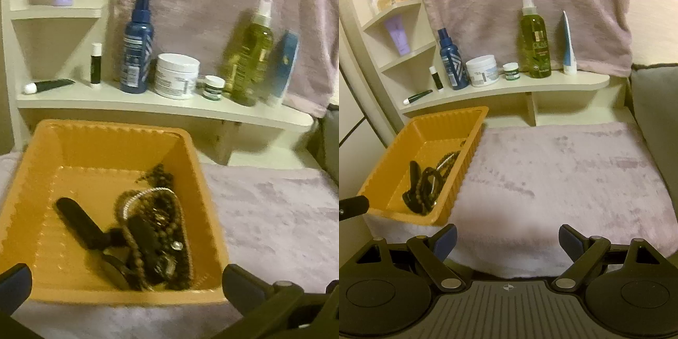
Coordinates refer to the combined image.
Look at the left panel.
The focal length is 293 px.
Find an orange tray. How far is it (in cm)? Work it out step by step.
Pixel: (10, 206)
Opposite edges: (1, 207), (219, 221)
Apparent size = √((219 - 1)² + (221 - 207)²) = 218 px
Actual size ≈ 21.0 cm
Depth = focal length × actual size / apparent size = 293 × 21.0 / 218 = 28.2 cm
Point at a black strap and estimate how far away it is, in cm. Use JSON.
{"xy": [80, 221], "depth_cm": 32.1}
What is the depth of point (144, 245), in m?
0.279
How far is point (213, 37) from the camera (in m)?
0.392
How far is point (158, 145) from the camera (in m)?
0.405
